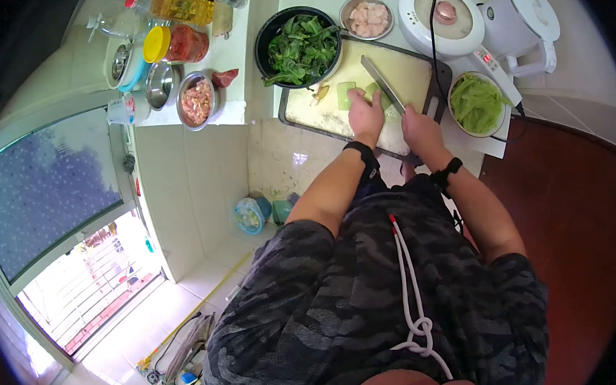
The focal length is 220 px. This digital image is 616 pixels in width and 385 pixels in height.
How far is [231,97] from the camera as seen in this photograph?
47.5 cm

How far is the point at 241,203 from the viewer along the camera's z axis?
143.2 cm

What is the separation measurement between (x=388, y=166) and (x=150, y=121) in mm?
1225

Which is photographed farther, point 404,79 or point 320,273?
point 404,79

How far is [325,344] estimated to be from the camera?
16.4 cm

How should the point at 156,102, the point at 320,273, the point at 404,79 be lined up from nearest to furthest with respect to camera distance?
the point at 320,273 < the point at 404,79 < the point at 156,102

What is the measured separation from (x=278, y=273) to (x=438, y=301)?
18.8 centimetres

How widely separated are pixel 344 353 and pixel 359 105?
0.454 meters

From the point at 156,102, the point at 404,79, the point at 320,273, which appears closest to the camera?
the point at 320,273

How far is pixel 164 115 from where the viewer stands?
574 mm

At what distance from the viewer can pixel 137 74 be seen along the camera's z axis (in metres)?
0.436

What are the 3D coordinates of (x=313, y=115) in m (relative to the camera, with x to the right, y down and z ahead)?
(0.015, -0.209, 0.573)

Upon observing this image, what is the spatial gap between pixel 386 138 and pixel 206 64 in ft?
1.657

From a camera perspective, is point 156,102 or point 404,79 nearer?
point 404,79

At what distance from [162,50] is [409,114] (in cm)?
54.9

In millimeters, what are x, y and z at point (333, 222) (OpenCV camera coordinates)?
(39, 47, 338)

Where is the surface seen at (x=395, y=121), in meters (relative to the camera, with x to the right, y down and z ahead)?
(0.222, -0.180, 0.506)

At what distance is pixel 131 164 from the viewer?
0.719m

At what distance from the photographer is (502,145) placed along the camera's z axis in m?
0.407

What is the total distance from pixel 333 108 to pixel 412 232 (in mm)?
379

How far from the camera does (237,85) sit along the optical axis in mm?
457

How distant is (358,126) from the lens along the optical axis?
45.9 centimetres
